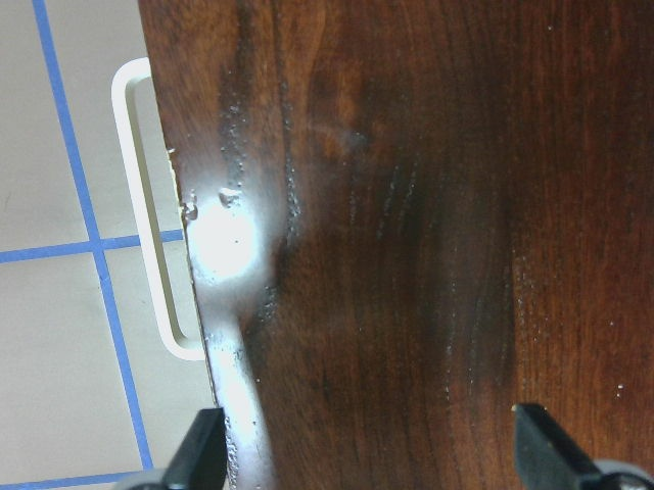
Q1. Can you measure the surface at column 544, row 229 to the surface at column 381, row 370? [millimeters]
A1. Somewhere around 99 millimeters.

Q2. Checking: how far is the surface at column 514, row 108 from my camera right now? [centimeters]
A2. 20.1 centimeters from the camera.

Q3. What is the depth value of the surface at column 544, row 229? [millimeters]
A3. 212 millimeters, roughly.

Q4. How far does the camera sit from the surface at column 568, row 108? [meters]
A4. About 0.201 meters.

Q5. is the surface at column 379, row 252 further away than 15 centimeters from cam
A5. Yes.

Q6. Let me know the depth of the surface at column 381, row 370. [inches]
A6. 8.9 inches.

